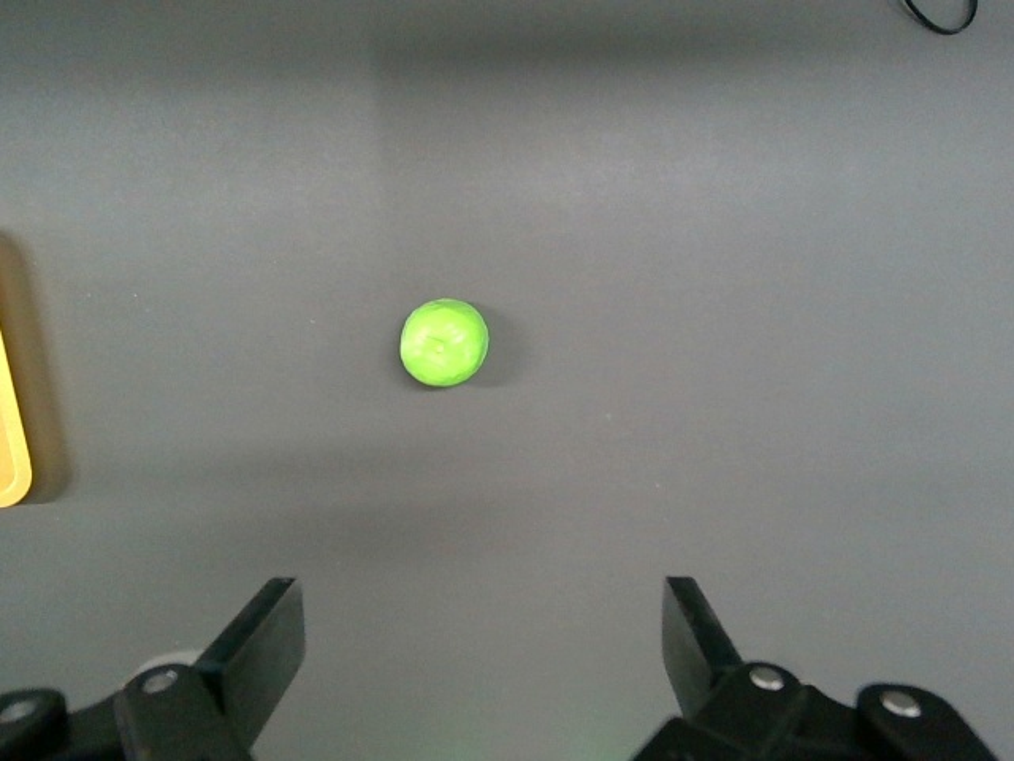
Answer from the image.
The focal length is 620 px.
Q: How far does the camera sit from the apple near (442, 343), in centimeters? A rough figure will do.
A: Roughly 50 centimeters from the viewpoint.
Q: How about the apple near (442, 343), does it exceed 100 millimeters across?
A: No.
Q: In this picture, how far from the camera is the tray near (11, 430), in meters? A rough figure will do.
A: Maybe 0.56 meters.
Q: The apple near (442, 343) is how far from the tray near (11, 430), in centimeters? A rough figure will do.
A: Around 42 centimeters.
